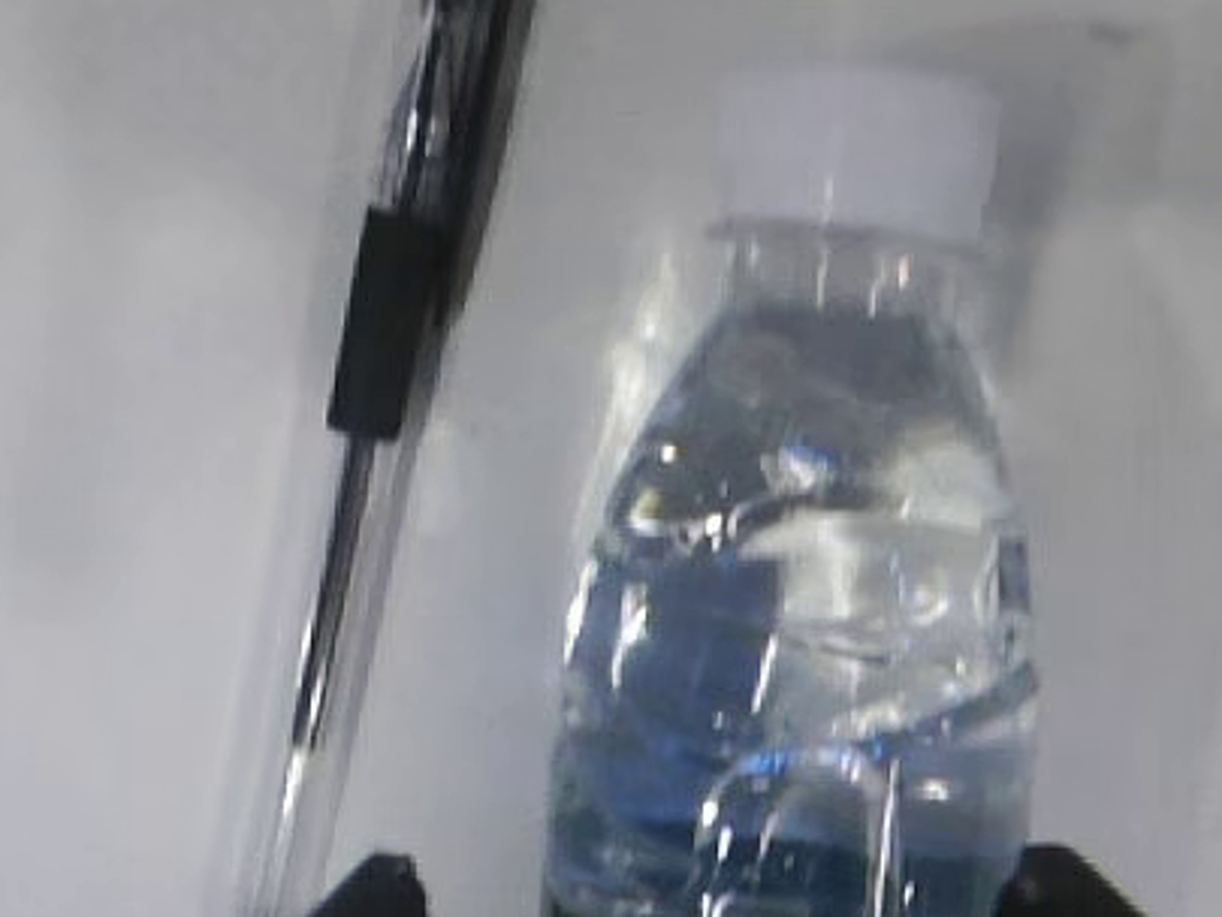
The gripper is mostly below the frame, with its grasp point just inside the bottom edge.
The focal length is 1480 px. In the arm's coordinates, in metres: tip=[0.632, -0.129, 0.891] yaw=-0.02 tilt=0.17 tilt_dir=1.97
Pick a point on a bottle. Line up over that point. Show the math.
Bottle: at (795, 743)
Where the gripper would land: (721, 720)
Offset right in the image ≈ 0.007 m
Offset up in the image ≈ -0.002 m
Image right, in the arm's axes = (cos(yaw), sin(yaw)) = (cos(-0.02), sin(-0.02)) = (1.000, -0.020)
Image up, in the arm's axes = (-sin(yaw), cos(yaw)) = (0.020, 1.000)
Move = offset right · image right + offset up · image up = 0.007 · (1.000, -0.020) + (-0.002) · (0.020, 1.000) = (0.007, -0.002) m
Target = tip + move = (0.632, -0.129) + (0.007, -0.002) = (0.639, -0.131) m
Length of the move = √(0.007² + (-0.002)²) = 0.007 m
Lined up already (within 0.02 m)? 0.007 < 0.02, so yes
